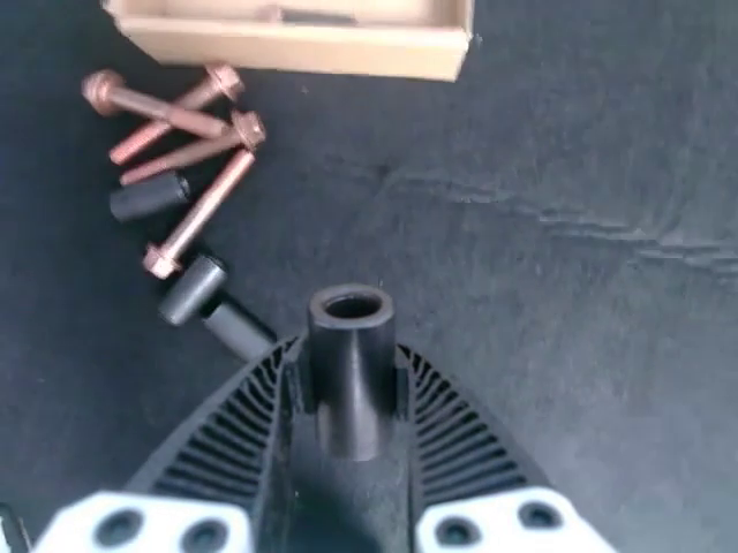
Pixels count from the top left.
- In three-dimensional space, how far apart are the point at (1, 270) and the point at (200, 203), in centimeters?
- Around 10.8 centimetres
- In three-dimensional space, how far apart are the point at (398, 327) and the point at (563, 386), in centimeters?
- Around 8.7 centimetres
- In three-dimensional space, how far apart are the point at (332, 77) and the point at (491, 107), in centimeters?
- Around 8.3 centimetres
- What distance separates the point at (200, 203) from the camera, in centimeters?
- Around 25.7 centimetres
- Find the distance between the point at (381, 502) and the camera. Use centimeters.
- Around 25.9 centimetres
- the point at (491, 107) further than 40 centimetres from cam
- No
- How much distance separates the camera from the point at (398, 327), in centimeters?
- Around 26.3 centimetres
